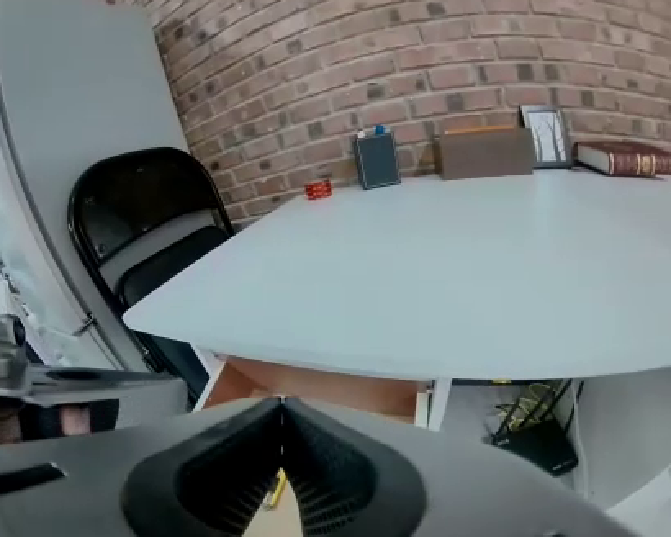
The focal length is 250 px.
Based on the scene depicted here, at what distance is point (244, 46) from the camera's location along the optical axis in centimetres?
53.8

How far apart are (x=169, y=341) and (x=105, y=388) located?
0.462m

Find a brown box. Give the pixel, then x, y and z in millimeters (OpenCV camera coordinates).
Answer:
(485, 153), at (316, -235, 469)

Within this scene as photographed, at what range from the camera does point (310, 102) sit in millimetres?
599

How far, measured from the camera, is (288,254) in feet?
0.983

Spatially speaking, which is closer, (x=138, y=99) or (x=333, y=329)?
(x=333, y=329)

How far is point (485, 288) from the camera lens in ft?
0.560

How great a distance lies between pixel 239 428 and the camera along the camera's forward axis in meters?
0.071

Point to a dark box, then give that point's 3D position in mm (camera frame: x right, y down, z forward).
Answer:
(378, 157), at (102, -247, 540)

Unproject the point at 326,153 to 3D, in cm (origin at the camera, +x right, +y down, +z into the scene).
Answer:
(-1.8, -32.0, 65.9)

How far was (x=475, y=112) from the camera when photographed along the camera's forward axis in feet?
1.746

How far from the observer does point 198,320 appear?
196 mm

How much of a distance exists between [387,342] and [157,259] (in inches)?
22.50

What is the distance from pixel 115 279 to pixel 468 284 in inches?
23.48

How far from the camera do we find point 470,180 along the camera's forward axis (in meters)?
0.484

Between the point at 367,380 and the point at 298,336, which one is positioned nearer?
the point at 298,336

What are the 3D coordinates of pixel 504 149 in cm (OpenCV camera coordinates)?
(35.6, -24.1, 45.5)

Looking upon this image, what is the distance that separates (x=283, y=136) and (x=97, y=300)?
25.00 inches

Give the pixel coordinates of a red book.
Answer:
(627, 157)

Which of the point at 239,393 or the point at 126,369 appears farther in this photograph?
the point at 126,369
